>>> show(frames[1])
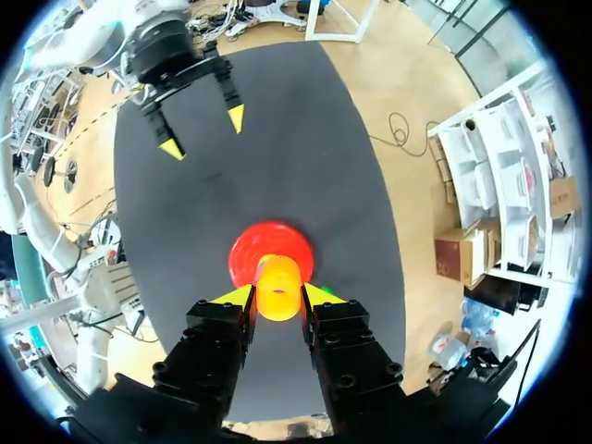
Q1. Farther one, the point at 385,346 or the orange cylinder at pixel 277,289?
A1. The point at 385,346 is the more distant one.

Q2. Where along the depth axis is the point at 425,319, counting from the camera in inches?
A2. About 44.6 inches from the camera.

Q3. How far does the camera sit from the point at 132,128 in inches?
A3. It's about 15.5 inches away.

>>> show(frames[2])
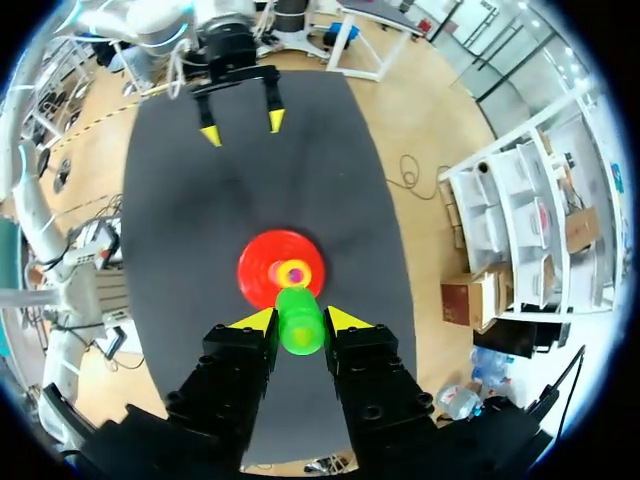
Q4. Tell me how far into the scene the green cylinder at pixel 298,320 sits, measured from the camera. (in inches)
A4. Looks like 4.0 inches.

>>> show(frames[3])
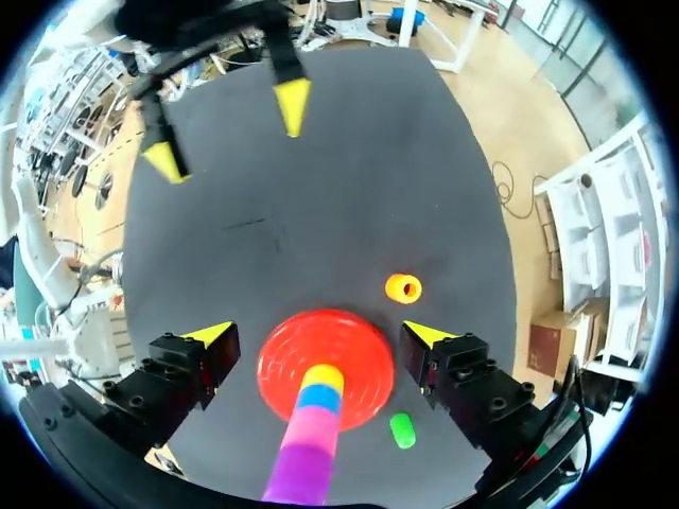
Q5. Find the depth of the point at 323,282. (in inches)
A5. 10.6 inches or so.

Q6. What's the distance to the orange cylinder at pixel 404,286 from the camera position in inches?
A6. I'd estimate 8.9 inches.

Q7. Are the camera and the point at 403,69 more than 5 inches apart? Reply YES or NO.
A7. YES

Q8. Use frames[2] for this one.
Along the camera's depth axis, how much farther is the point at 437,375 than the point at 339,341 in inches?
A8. Looks like 43.1 inches.

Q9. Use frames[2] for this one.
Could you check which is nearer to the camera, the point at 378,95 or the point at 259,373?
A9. The point at 259,373, by the look of it.

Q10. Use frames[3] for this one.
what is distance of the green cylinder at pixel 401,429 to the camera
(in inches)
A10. Approximately 8.1 inches.

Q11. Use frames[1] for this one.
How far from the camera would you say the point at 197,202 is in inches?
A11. Depth: 15.6 inches.

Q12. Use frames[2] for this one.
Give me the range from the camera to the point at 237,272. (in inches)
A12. 16.1 inches, roughly.

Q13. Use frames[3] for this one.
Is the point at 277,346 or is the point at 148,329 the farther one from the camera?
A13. The point at 148,329 is deeper.

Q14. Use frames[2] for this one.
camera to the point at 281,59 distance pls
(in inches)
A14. I'd estimate 53.2 inches.

